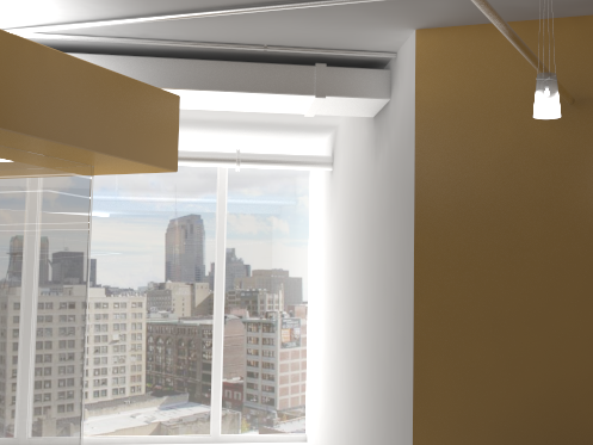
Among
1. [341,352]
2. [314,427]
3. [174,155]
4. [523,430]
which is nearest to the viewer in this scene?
[523,430]

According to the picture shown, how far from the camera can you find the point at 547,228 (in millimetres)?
8523

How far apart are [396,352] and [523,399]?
4.88 feet

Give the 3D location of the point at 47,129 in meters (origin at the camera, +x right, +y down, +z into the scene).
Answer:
(-1.83, -0.69, 8.01)

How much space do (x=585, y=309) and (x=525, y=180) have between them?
116 cm

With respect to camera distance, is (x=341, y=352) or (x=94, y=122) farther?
(x=341, y=352)

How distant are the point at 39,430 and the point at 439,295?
3.40m

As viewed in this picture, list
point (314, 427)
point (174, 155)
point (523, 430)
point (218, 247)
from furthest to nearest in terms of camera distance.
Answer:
point (218, 247) → point (314, 427) → point (174, 155) → point (523, 430)

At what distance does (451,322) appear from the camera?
8.80m

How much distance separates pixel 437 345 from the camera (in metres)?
8.83

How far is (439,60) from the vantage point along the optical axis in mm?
9028

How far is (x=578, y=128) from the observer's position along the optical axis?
27.8 feet

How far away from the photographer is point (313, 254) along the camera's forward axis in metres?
16.6

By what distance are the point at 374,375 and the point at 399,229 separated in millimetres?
1877

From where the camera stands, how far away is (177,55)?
1038 centimetres

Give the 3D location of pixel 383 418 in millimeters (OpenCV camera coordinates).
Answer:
(842, 1883, 10208)

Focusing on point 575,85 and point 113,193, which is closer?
point 575,85

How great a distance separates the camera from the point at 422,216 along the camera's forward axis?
29.4 feet

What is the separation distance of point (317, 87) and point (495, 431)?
369 centimetres

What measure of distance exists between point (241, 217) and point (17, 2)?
27.9ft

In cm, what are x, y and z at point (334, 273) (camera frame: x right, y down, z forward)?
(51, 68, 1400)

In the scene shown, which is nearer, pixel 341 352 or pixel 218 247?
pixel 341 352

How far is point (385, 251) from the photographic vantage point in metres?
10.3
